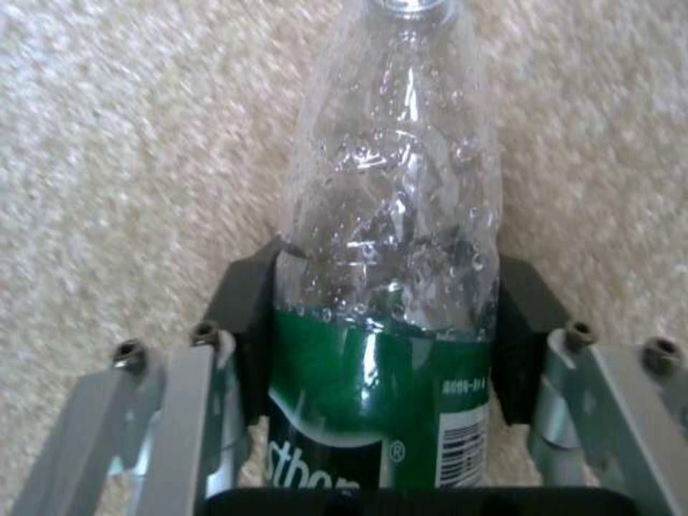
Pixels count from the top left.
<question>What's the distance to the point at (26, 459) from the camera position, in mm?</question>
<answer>Around 133 millimetres.</answer>
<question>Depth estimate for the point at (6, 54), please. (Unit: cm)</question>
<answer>The camera is 12.5 centimetres from the point at (6, 54).</answer>
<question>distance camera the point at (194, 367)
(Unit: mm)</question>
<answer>74 millimetres, roughly.</answer>
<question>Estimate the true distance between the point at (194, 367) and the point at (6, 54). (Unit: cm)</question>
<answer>~12.8 centimetres</answer>
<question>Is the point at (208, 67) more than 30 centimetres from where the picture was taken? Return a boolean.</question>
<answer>false</answer>
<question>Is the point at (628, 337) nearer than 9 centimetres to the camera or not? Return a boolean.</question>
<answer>false</answer>
